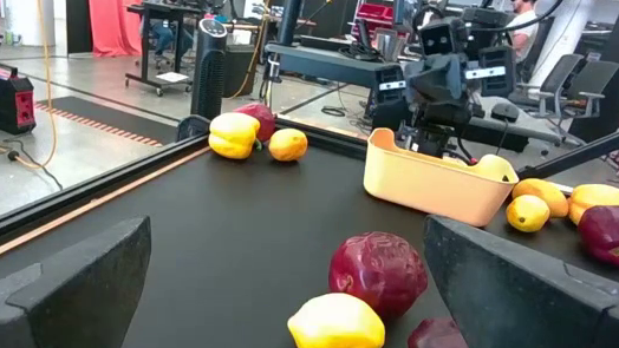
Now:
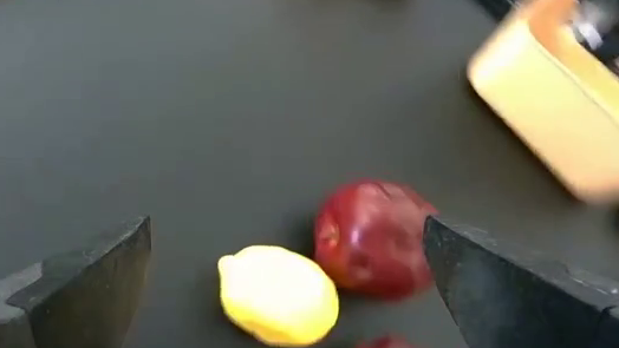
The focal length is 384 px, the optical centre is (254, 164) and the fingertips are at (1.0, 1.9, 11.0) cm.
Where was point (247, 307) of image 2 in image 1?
[321, 338]
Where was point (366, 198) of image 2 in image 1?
[353, 245]
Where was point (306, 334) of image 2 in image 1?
[372, 334]
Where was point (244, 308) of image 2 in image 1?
[320, 342]
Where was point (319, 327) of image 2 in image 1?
[376, 326]
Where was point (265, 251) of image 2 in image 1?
[313, 300]
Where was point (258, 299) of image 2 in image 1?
[327, 323]
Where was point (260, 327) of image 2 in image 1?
out of view
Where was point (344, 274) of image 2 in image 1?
[369, 296]
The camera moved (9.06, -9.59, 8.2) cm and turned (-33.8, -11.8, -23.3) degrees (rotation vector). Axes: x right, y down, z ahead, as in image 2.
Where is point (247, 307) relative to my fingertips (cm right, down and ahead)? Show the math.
Match in image 1: (321, 338)
Lens distortion: small
Without the rotation = (321, 338) rotated by (33.8, 11.8, 23.3) degrees = (369, 135)
Parallax in y = 135 - 307 = -172 px
Pixels from centre = 135 - 164 = -29 px
Depth = (focal length * move down - pixels from centre * move ahead) / parallax = (384 * (-9.59) - (-29) * 8.2) / (-172) = (-3682.56 - (-237.8)) / (-172) = -3444.76 / (-172) = 20.0 cm
Right of the camera = (x - centre x) * depth / focal length = (247 - 254) * 20.0 / 384 = -0.4 cm
Down from the camera = (y - centre y) * depth / focal length = (307 - 164) * 20.0 / 384 = 7.4 cm
Offset = (right, down, depth) - fingertips = (-0.4, 7.4, 20.0) - (1.0, 1.9, 11.0) = (-1.4, 5.5, 9.0) cm
Between the fingers? no
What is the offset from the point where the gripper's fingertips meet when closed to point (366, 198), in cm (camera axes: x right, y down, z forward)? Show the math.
Match in image 1: (353, 245)
Lens distortion: small
Without the rotation = (353, 245) rotated by (33.8, 11.8, 23.3) degrees = (450, 69)
Parallax in y = 69 - 198 = -129 px
Pixels from centre = 69 - 164 = -95 px
Depth = (focal length * move down - pixels from centre * move ahead) / parallax = (384 * (-9.59) - (-95) * 8.2) / (-129) = (-3682.56 - (-779)) / (-129) = -2903.56 / (-129) = 22.5 cm
Right of the camera = (x - centre x) * depth / focal length = (366 - 254) * 22.5 / 384 = 6.6 cm
Down from the camera = (y - centre y) * depth / focal length = (198 - 164) * 22.5 / 384 = 2.0 cm
Offset = (right, down, depth) - fingertips = (6.6, 2.0, 22.5) - (1.0, 1.9, 11.0) = (5.6, 0.1, 11.5) cm
Between the fingers? no
